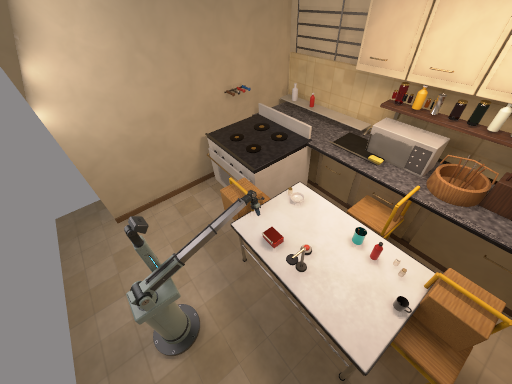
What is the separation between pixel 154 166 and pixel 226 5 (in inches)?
94.88

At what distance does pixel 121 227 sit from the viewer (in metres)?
3.506

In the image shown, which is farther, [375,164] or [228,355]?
[375,164]

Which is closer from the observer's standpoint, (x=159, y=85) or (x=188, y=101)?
(x=159, y=85)

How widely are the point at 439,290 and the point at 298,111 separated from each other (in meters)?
3.231

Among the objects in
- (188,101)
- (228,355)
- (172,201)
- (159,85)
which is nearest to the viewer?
(228,355)

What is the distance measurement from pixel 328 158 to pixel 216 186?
6.422ft

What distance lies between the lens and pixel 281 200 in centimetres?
268.8

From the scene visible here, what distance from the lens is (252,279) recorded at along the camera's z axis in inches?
109.19

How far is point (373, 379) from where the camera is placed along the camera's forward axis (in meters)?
2.031

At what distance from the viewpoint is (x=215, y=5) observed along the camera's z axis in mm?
2874

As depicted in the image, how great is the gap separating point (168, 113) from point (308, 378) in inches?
137.03

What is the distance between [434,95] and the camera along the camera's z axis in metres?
2.535

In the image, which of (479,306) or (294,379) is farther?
(294,379)

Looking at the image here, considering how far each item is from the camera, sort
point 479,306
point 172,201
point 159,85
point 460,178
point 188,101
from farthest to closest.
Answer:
point 172,201, point 188,101, point 159,85, point 460,178, point 479,306

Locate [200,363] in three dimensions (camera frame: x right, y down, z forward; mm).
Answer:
(-536, 1655, 2194)

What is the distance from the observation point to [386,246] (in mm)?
2161

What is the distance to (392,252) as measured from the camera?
211.2cm

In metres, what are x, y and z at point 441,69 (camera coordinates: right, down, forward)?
(1.679, -1.109, 2.058)

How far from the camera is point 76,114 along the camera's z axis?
2.591 m

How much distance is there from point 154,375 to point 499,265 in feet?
11.013

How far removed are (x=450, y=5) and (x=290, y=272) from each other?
8.634ft

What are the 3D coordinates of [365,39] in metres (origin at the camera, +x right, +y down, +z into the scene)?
(1.217, -1.695, 2.527)
